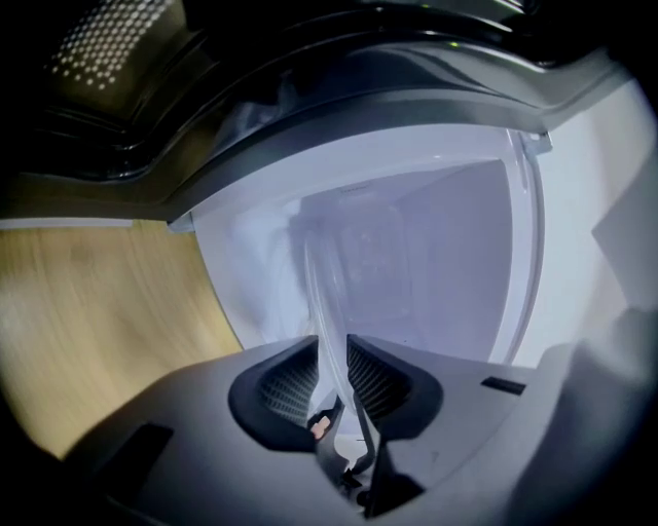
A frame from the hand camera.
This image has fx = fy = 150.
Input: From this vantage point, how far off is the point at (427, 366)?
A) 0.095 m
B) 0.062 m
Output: B
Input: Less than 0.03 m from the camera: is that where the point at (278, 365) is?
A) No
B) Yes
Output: A
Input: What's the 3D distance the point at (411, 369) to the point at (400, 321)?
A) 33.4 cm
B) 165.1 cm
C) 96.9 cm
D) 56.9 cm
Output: A
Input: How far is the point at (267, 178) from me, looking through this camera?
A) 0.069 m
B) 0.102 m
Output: A
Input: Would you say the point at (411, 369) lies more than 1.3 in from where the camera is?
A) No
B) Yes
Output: B
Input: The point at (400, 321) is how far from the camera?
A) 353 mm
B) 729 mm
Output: A
